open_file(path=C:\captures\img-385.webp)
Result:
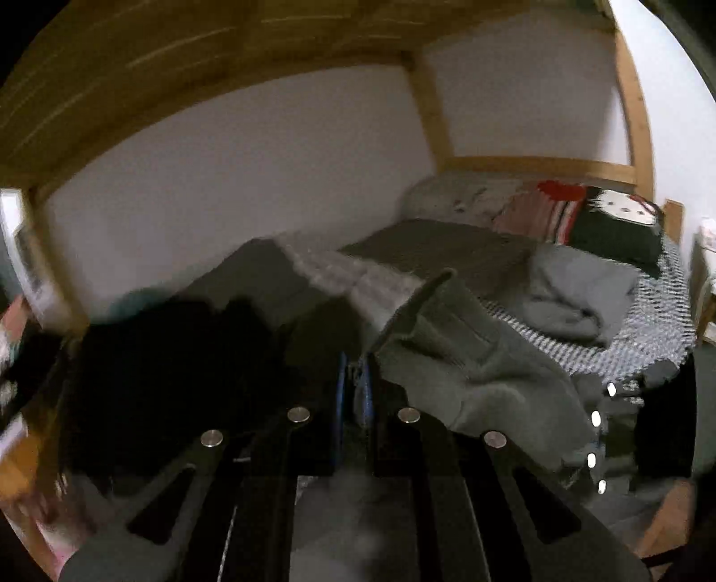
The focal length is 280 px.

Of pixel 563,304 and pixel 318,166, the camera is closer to pixel 563,304.
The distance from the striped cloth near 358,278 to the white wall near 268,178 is 65.6 centimeters.
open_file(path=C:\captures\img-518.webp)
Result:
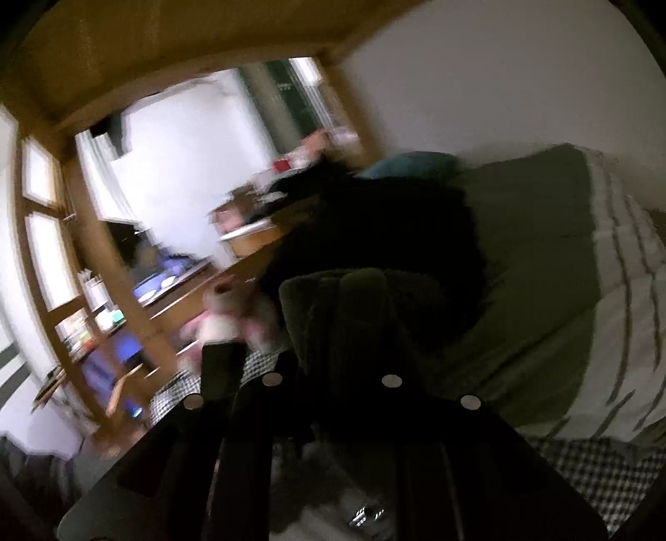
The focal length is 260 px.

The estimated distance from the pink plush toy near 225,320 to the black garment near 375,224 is 46.8 centimeters.
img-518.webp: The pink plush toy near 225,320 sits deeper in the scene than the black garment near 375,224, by 22.4 centimeters.
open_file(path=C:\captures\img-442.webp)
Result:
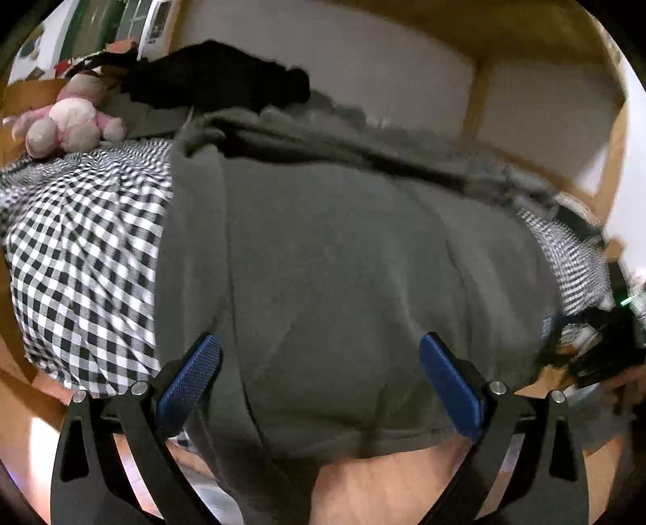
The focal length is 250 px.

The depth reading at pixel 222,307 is 12.4 centimeters.
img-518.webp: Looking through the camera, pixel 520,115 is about 49.2 centimeters away.
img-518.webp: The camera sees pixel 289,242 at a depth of 46.1 centimeters.
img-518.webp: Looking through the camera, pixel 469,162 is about 73.4 centimeters away.
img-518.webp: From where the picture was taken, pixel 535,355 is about 19.4 centimeters away.
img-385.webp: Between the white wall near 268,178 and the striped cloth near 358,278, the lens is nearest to the striped cloth.
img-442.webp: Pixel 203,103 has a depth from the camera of 39.6 centimeters.
